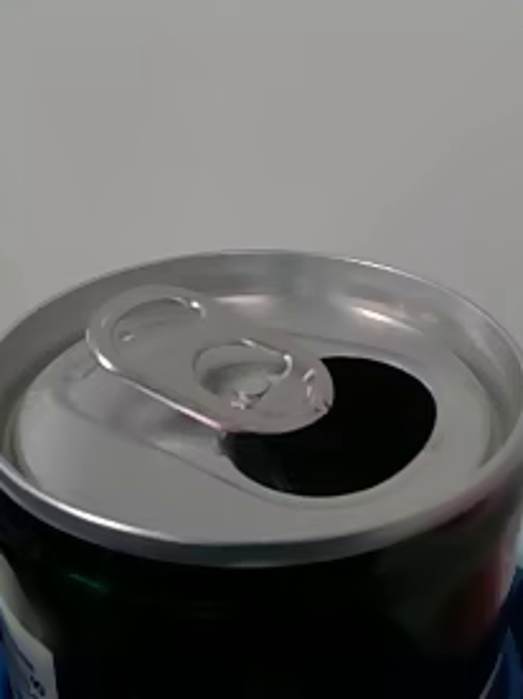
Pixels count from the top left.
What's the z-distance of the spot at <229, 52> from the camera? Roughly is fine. 44 centimeters.
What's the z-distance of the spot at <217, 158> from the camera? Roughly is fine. 48 centimeters.
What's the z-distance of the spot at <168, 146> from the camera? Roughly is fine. 51 centimeters.
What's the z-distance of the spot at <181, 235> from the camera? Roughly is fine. 53 centimeters.
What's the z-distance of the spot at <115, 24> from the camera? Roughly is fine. 52 centimeters.
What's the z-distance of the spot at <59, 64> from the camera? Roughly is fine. 59 centimeters.
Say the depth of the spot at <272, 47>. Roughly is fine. 42 centimeters.
